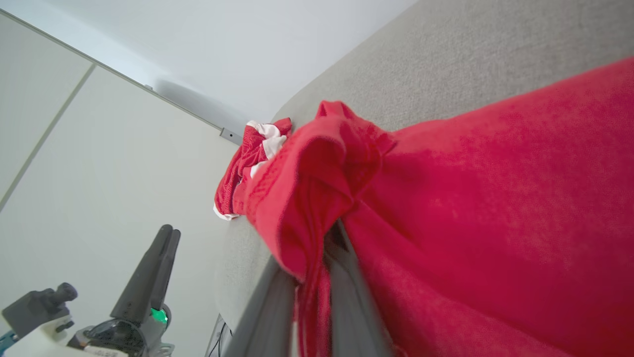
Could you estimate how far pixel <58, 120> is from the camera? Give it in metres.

0.765

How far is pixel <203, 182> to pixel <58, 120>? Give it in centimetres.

49.9

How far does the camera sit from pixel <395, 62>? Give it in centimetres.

26.1

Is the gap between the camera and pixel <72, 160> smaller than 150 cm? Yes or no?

yes

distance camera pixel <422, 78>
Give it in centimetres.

21.0

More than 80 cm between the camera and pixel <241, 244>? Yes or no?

no

